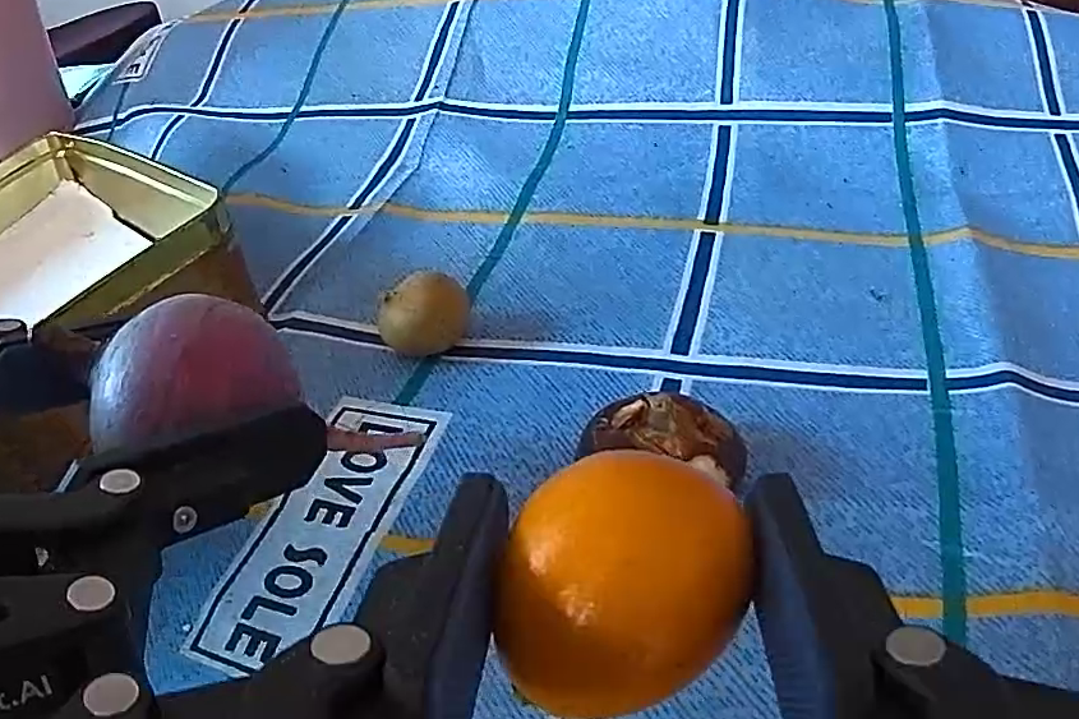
Prompt: Sweeping a vertical line from the image's left edge toward its right, would it reach the orange at pixel column 627, row 558 before the kiwi?
A. yes
B. no
Response: B. no

Prompt: If a second camera were placed far out along the first camera's view direction, facing back at it, which object would it see as more distant, the orange at pixel column 627, row 558 or the kiwi?
A. the orange
B. the kiwi
Response: A. the orange

Prompt: If a sheet slid horizontally across the camera's lens and covered the kiwi before the orange at pixel column 627, row 558, which side did it come in from, right or left?
A. left
B. right
Response: A. left

Prompt: Of the orange at pixel column 627, row 558 and the kiwi, is the kiwi the one that isn't nearer the camera?
A. yes
B. no
Response: A. yes

